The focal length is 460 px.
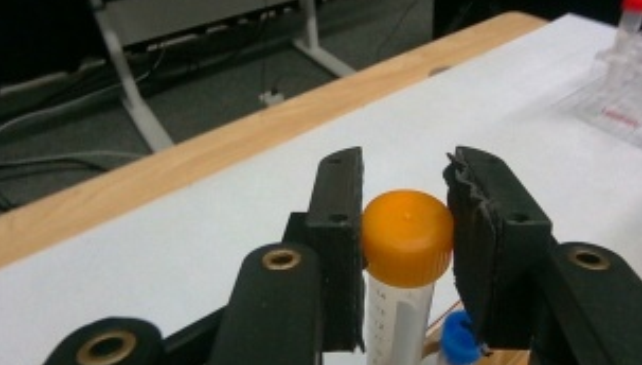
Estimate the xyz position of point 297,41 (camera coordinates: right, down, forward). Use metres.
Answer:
(-0.098, -0.620, 2.021)

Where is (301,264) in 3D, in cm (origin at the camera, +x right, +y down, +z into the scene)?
(-0.3, 1.2, 7.1)

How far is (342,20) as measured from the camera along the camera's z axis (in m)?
2.251

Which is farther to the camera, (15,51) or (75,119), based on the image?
(15,51)

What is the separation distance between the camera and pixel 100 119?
1717 millimetres

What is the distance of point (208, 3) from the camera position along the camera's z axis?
167.8 centimetres

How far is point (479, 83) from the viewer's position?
0.521 meters

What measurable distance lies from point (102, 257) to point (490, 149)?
344 millimetres

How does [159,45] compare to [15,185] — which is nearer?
[15,185]

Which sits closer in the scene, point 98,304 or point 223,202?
point 98,304

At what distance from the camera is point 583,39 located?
1.938 feet

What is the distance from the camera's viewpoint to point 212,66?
1.954 metres

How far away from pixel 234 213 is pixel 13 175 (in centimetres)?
142.4

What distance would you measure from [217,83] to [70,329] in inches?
63.76

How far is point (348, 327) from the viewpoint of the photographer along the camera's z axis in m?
0.080

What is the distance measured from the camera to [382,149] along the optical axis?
1.440ft

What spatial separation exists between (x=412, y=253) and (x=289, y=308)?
0.106 ft

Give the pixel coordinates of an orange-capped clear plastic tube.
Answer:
(403, 236)
